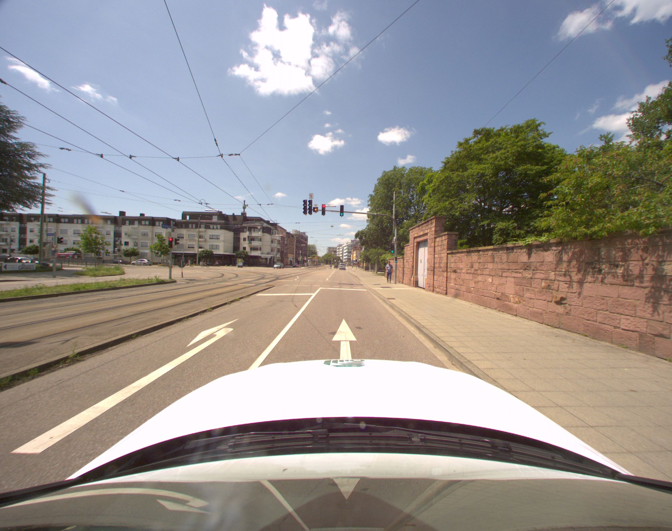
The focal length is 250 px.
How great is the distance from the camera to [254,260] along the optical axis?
75.5 metres

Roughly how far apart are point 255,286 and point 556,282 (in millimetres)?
13947

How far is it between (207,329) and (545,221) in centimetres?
750

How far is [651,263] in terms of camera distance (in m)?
3.86

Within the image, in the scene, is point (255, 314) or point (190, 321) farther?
point (255, 314)

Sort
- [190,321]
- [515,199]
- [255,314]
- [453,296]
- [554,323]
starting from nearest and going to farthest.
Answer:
[554,323], [190,321], [255,314], [453,296], [515,199]

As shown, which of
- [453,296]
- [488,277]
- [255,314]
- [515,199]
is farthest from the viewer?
[515,199]

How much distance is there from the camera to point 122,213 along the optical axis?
69.6 meters

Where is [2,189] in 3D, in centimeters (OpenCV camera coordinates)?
(-3032, -661, 2255)

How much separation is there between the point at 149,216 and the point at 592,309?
83.3m

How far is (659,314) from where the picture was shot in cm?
374

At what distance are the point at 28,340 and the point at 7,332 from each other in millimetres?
1088

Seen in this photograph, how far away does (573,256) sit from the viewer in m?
5.14

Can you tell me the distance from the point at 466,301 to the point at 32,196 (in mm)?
38655

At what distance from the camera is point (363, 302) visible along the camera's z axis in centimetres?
976

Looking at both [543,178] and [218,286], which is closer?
[543,178]

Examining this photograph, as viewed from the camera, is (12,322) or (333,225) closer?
(12,322)

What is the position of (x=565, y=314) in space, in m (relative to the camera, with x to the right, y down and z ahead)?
(4.73, 1.05, 5.30)

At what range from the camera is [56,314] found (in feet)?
21.6

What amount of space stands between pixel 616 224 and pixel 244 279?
21529 mm

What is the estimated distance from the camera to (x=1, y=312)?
6656 mm

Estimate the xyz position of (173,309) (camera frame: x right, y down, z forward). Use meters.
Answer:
(-5.08, 1.37, 7.64)

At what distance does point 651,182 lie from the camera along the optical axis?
4478 millimetres
